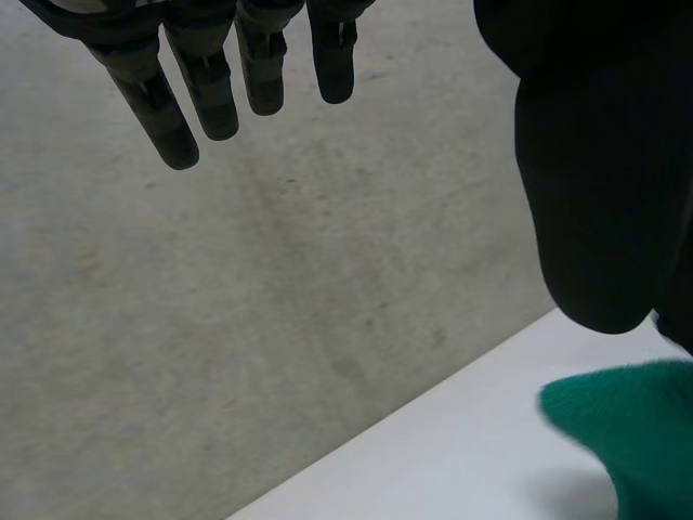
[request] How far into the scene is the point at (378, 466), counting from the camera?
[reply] 0.548m
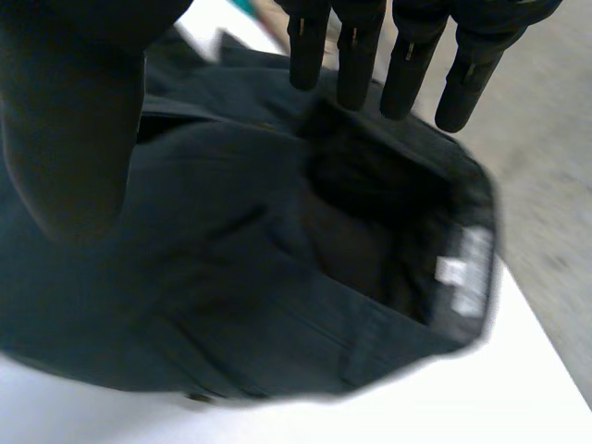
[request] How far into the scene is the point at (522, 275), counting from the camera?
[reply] 0.626m
